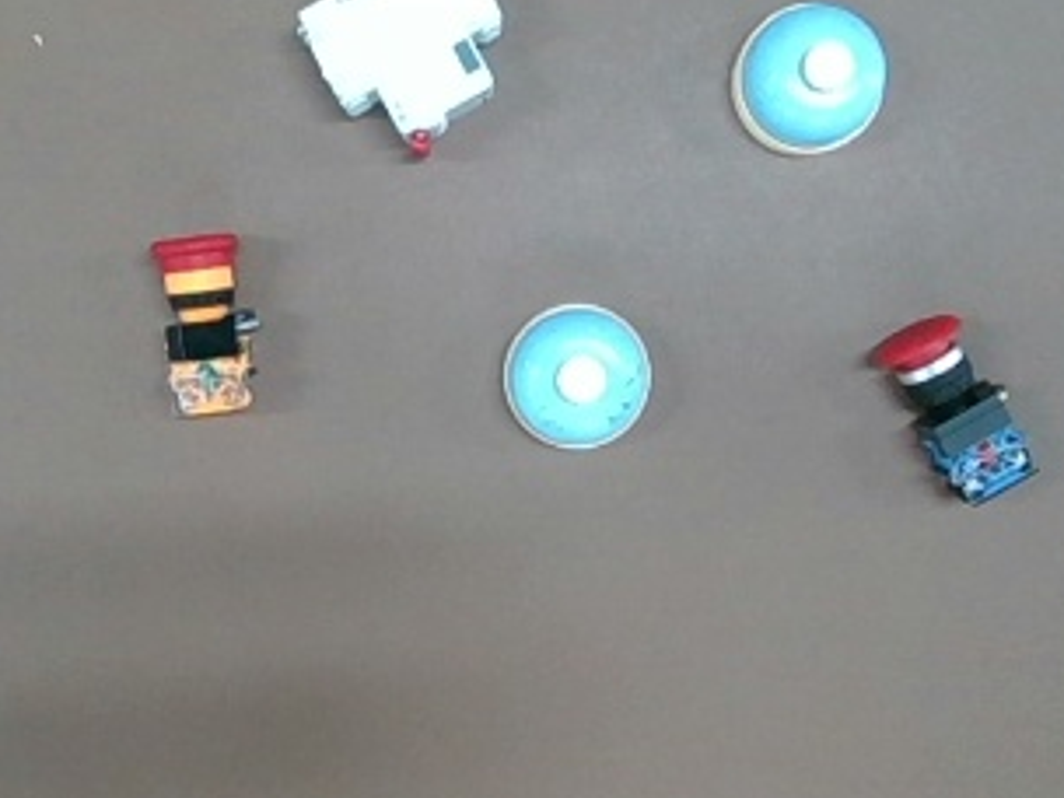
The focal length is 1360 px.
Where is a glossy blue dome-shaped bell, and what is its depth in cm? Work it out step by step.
Location: (813, 64)
Endpoints: (733, 78), (883, 78)
Size in pixels = 883 - 733 = 150 px
True size ≈ 6.2 cm
Depth = focal length * true size / size in pixels = 1360 * 6.2 / 150 = 56.2 cm
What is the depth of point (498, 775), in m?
0.63
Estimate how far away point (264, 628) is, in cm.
62.2
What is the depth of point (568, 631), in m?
0.62
